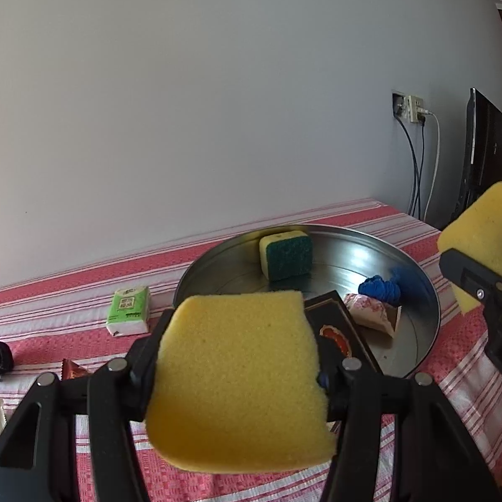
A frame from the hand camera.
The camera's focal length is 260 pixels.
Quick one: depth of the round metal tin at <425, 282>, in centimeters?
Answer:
Roughly 22.4 cm
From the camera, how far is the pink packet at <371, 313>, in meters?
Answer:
Roughly 0.241 m
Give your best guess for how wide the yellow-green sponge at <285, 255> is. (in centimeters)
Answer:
Roughly 7.1 cm
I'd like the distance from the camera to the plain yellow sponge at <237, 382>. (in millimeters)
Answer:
Roughly 83 mm
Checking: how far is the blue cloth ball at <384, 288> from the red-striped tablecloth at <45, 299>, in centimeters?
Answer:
Roughly 50.7 cm
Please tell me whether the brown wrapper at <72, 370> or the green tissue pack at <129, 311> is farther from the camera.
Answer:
The green tissue pack
